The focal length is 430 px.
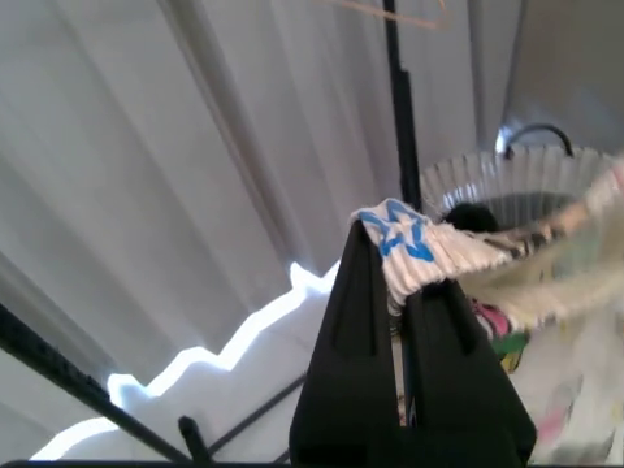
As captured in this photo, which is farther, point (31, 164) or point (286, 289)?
point (286, 289)

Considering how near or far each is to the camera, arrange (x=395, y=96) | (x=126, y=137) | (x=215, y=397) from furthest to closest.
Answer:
(x=215, y=397) → (x=126, y=137) → (x=395, y=96)

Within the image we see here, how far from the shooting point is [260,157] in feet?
3.614

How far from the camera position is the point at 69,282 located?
40.53 inches

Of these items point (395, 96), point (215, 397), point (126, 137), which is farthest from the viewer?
point (215, 397)

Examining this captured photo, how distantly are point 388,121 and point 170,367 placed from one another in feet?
3.186

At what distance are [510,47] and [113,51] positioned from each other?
1.259 metres

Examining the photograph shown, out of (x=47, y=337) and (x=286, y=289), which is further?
(x=286, y=289)

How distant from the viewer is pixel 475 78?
4.386 feet

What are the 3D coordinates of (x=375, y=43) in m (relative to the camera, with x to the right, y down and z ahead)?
(0.166, -0.499, 1.101)

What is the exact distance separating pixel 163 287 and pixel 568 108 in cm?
149.4

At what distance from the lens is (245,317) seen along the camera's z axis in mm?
1311

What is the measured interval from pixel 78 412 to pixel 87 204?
614 millimetres

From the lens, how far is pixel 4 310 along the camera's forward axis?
0.594 m

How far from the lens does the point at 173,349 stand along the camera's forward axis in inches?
50.06

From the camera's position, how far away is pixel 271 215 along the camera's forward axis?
1214 mm

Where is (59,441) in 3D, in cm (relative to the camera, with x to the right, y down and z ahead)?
(-68.3, 56.3, 120.4)

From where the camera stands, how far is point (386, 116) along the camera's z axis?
1.231 meters

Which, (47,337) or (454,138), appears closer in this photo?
(47,337)

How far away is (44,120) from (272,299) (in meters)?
0.755

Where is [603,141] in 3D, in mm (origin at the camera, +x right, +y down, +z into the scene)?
(1040, -333, 1424)

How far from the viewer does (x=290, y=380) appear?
47.48 inches

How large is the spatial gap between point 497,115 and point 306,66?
2.792 ft
